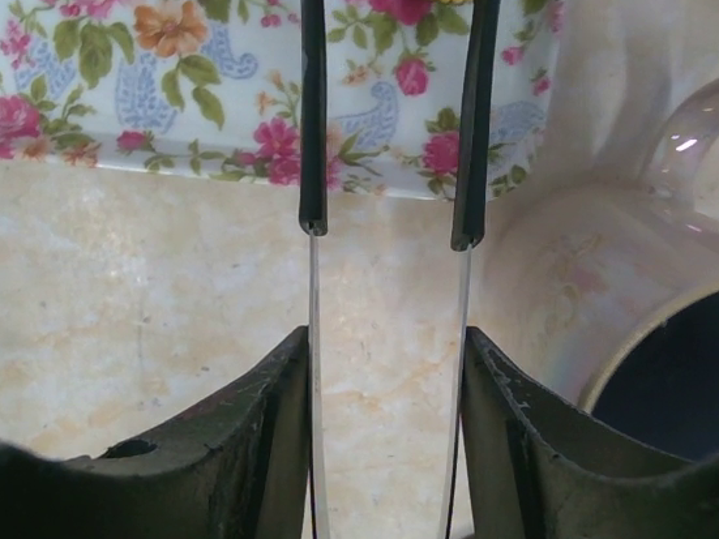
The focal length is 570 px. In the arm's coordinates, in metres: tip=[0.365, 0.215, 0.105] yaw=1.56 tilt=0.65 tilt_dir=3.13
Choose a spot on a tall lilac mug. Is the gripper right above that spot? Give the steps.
Tall lilac mug: pixel (655, 274)
Where the gripper would land: (393, 262)
Error right in the picture ≈ 0.063 m
Error up in the picture ≈ 0.021 m (measured in the arm's xy plane; from this camera angle, the point appears below the landing spot)
Picture right, in the arm's axes = (cos(yaw), sin(yaw)) = (cos(1.56), sin(1.56)) = (0.011, 1.000)
Picture up, in the arm's axes = (-sin(yaw), cos(yaw)) = (-1.000, 0.011)
Move = error right × picture right + error up × picture up = 0.063 × (0.011, 1.000) + 0.021 × (-1.000, 0.011) = (-0.020, 0.063) m
New position = tip + move = (0.365, 0.215) + (-0.020, 0.063) = (0.345, 0.278) m
Distance to move = √((-0.020)² + 0.063²) = 0.066 m
Lined up (within 0.02 m)? 0.066 ≥ 0.02, so no
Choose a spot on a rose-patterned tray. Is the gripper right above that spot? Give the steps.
Rose-patterned tray: pixel (80, 52)
Where the gripper would land: (393, 262)
Error right in the picture ≈ -0.114 m
Error up in the picture ≈ 0.080 m
Picture right, in the arm's axes = (cos(yaw), sin(yaw)) = (cos(1.56), sin(1.56)) = (0.011, 1.000)
Picture up, in the arm's axes = (-sin(yaw), cos(yaw)) = (-1.000, 0.011)
Move = error right × picture right + error up × picture up = -0.114 × (0.011, 1.000) + 0.080 × (-1.000, 0.011) = (-0.081, -0.113) m
New position = tip + move = (0.365, 0.215) + (-0.081, -0.113) = (0.284, 0.102) m
Distance to move = √((-0.081)² + (-0.113)²) = 0.139 m
Lined up (within 0.02 m)? 0.139 ≥ 0.02, so no
